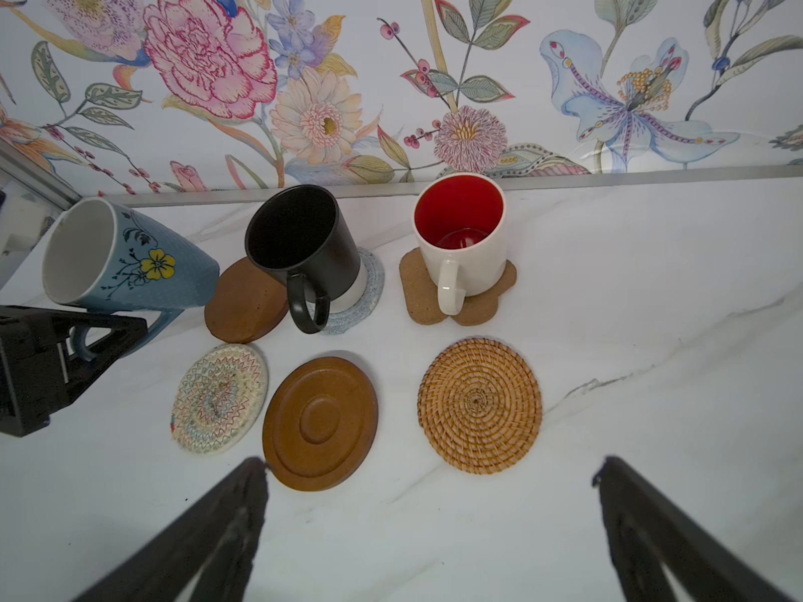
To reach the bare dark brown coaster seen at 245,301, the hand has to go left.
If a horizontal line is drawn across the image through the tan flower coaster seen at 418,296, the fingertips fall below it.
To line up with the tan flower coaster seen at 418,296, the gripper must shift left.
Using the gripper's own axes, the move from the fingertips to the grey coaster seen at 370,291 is 68 mm to the left, 80 mm down and 268 mm forward.
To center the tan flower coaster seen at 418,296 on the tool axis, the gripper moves 15 mm to the left and 78 mm down.
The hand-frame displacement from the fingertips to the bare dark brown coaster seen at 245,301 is 216 mm to the left, 98 mm down and 277 mm forward.
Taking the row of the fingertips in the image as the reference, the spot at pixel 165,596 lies below it.
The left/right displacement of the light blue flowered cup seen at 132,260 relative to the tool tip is 229 mm to the left.
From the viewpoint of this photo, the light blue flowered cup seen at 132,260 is 257 mm away.
